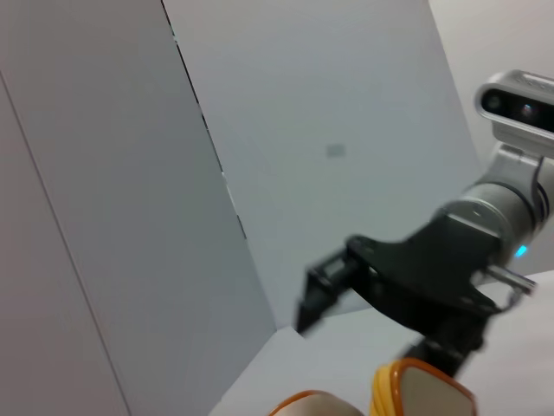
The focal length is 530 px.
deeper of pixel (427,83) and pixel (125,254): pixel (427,83)
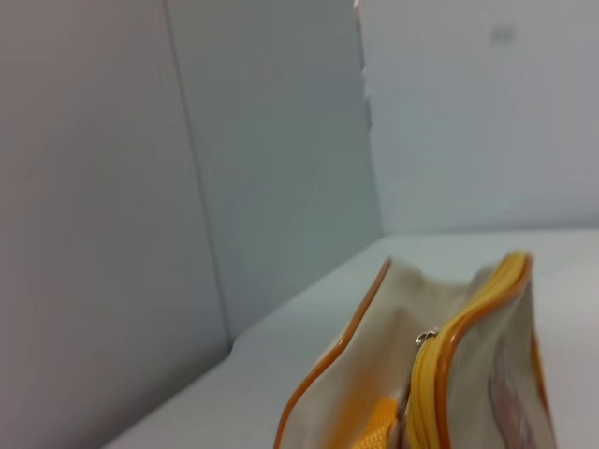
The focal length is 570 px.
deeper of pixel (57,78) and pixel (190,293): pixel (190,293)
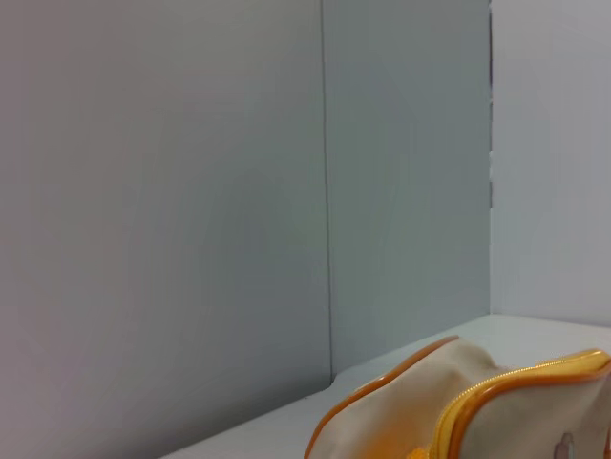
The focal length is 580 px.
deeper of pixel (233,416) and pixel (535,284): pixel (535,284)
